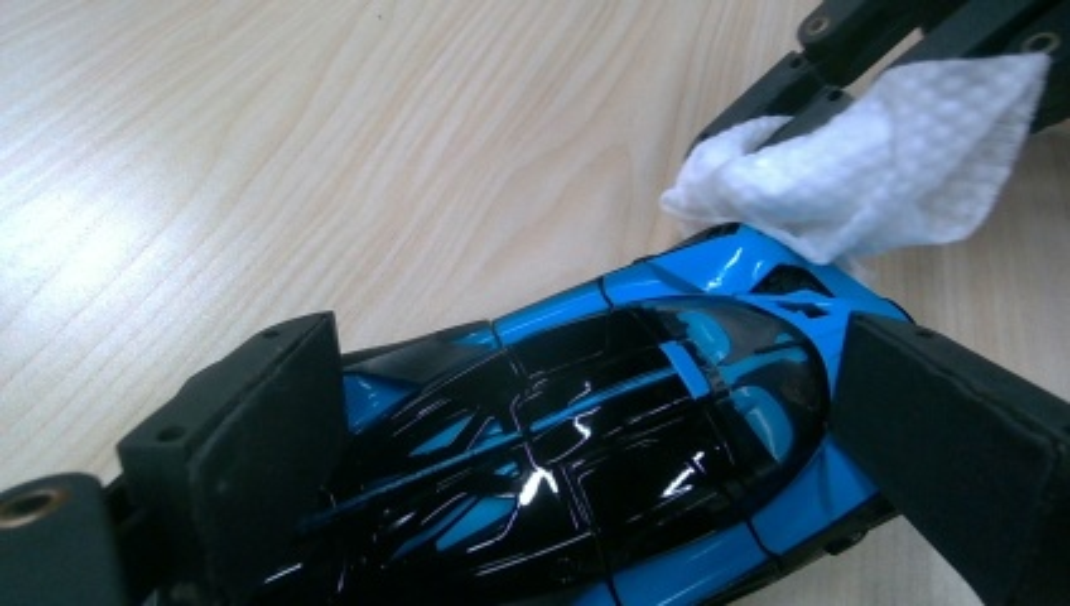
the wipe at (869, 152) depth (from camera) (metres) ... 0.110
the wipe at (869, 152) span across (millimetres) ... 31
